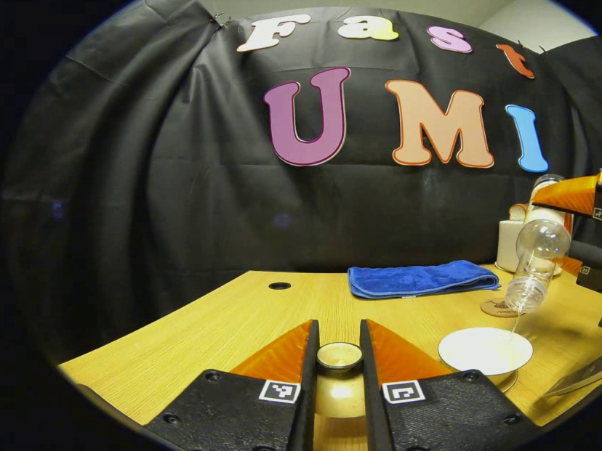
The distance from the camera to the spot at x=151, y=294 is 53.8 cm.
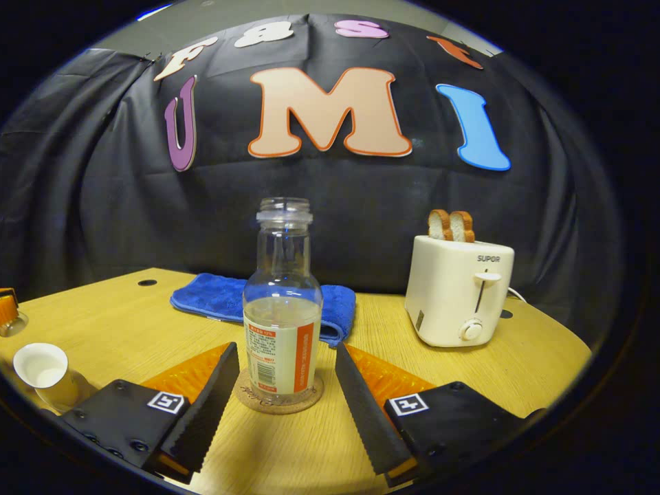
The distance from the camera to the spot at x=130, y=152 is 49.2 cm.
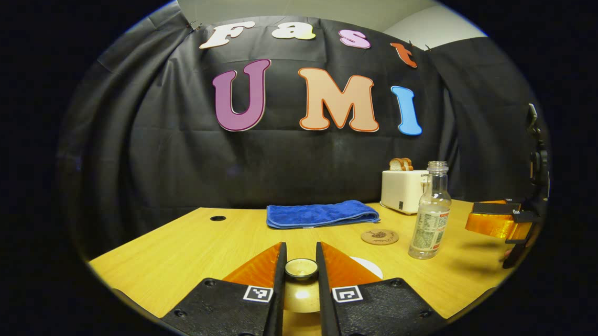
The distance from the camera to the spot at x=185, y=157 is 55.6 cm.
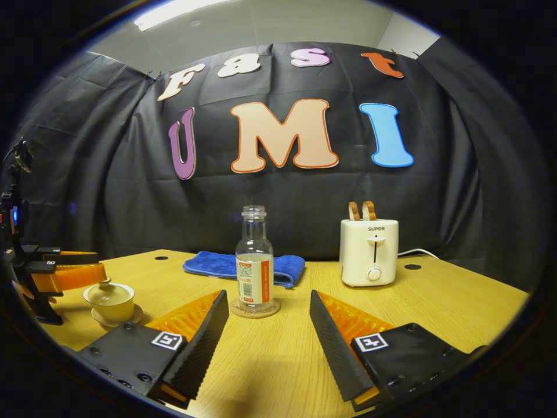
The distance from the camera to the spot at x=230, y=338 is 19.1 cm.
